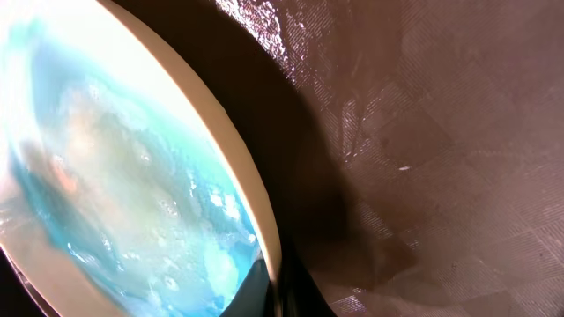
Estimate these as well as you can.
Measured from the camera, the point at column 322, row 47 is 3 inches away.
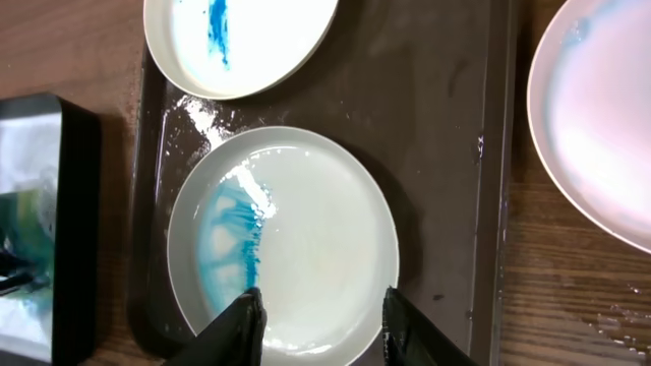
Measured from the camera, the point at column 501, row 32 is 9 inches away.
